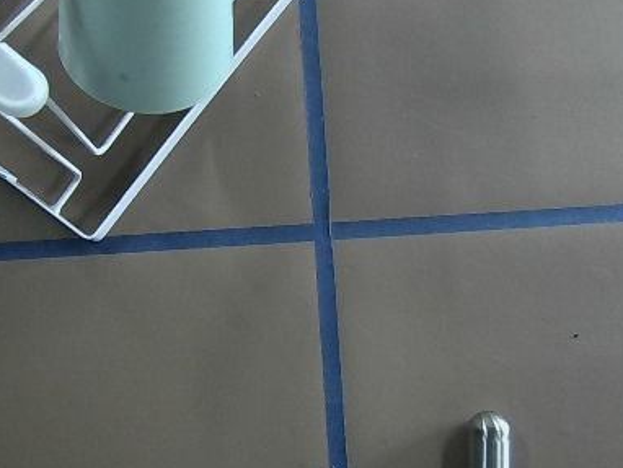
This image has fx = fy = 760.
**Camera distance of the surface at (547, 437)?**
40.6 cm

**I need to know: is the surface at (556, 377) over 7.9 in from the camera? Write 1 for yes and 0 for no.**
1

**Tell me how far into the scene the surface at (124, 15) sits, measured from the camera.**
28.8 cm

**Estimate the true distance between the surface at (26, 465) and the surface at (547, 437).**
27.9 cm

